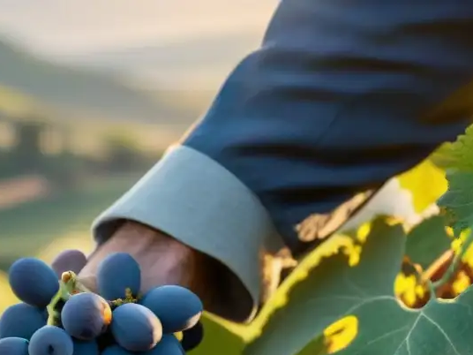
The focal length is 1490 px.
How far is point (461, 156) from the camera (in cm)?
61.3
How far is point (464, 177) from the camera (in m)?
0.608
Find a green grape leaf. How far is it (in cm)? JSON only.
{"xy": [404, 349], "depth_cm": 62.4}
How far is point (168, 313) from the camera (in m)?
0.636
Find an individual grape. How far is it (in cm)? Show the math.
Position in the image: (174, 306)
Opposite edges: (144, 296), (200, 317)
Size in the image = √((200 − 144)² + (317 − 296)²) = 60 px
True size ≈ 2.6 cm
Depth = focal length × true size / size in the image = 1490 × 2.6 / 60 = 64.6 cm
